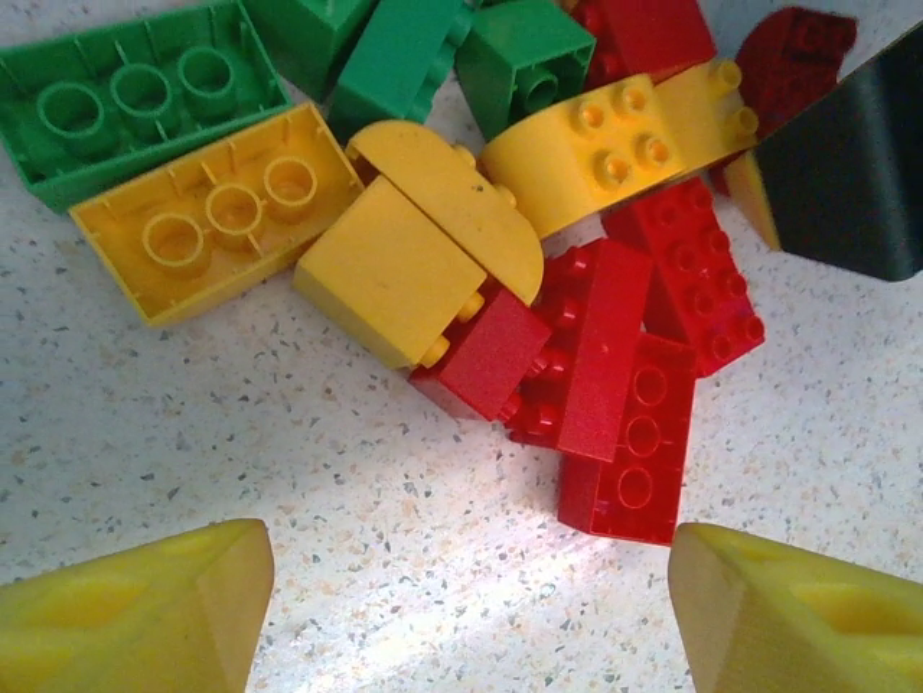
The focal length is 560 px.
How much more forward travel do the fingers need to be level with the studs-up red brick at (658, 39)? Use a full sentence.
The approach depth from the fingertips to the studs-up red brick at (658, 39) is about 135 mm.
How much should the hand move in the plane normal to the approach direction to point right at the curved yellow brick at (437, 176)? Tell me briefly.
You'd move 9 mm left and 45 mm up.
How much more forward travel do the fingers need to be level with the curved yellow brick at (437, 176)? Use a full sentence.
The approach depth from the fingertips to the curved yellow brick at (437, 176) is about 84 mm.
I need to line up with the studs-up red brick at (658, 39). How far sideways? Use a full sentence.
To be in line with the studs-up red brick at (658, 39), the fingertips should slide 59 mm right.
